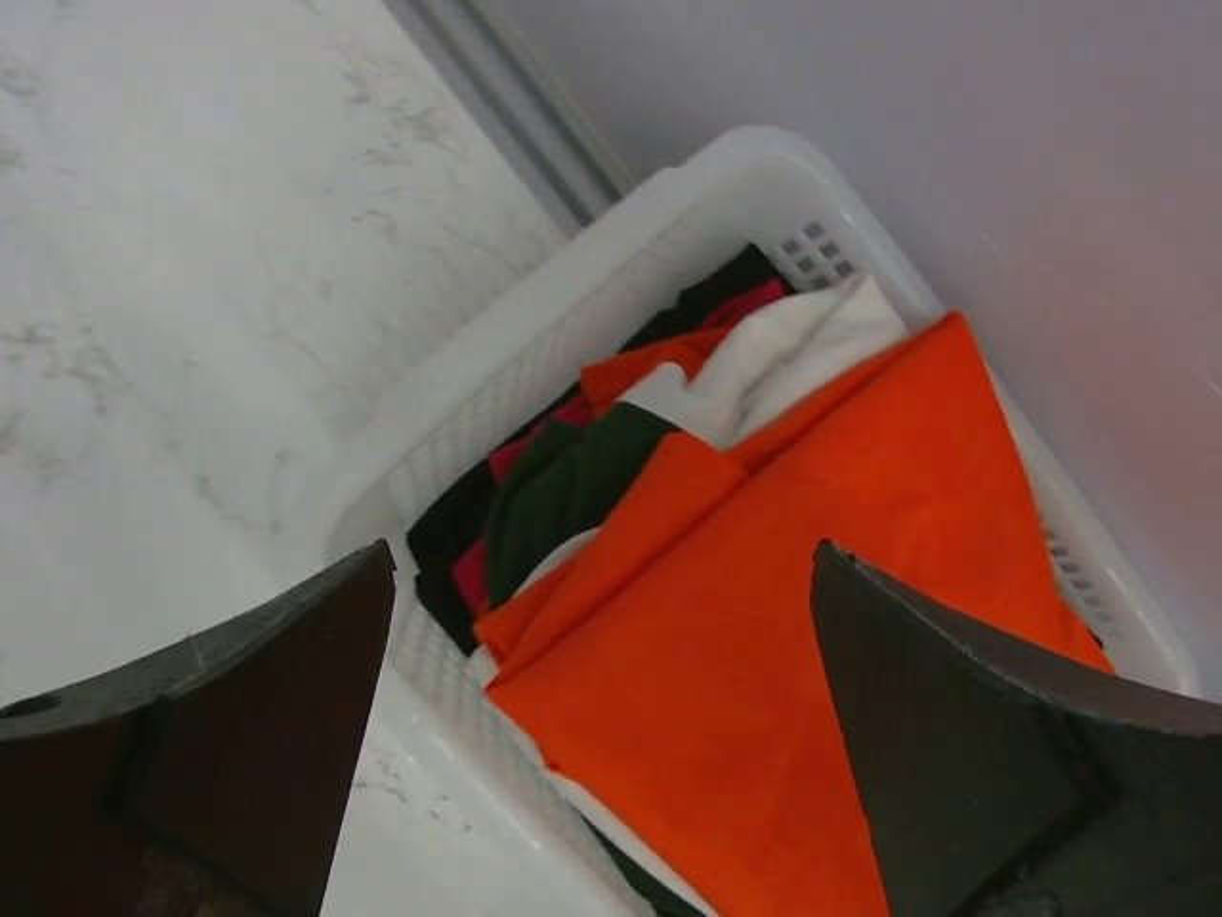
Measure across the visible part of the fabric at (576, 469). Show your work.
Real size: about 8.4 cm
Endpoints: (488, 583), (627, 405)
Apparent size = sqrt((627 - 488)^2 + (583 - 405)^2) = 226 px
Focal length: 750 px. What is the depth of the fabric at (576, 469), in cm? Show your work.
Distance = focal length * real size / apparent size = 750 * 8.4 / 226 = 27.9 cm
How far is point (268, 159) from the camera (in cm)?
33.0
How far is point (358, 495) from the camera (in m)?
0.231
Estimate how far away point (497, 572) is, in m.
0.280
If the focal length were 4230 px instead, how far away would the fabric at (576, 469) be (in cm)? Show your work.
Distance = focal length * real size / apparent size = 4230 * 8.4 / 226 = 157.2 cm
